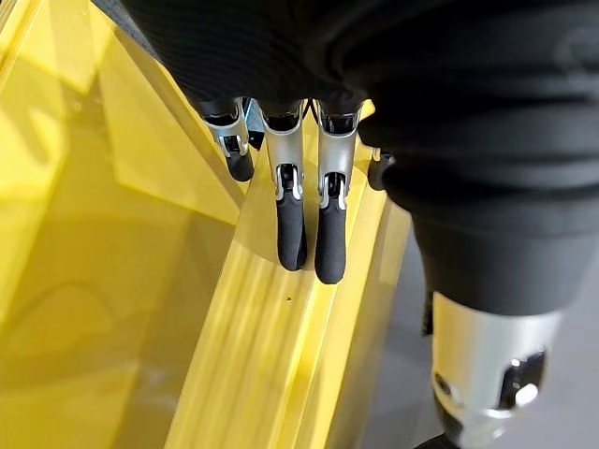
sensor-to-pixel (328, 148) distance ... 11.5 centimetres
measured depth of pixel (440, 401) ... 7.8 centimetres
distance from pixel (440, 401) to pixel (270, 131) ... 10.4 centimetres
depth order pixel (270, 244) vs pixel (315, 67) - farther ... Pixel (270, 244)
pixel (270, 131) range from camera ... 11.3 centimetres
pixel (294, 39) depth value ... 6.1 centimetres
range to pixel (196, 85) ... 8.3 centimetres
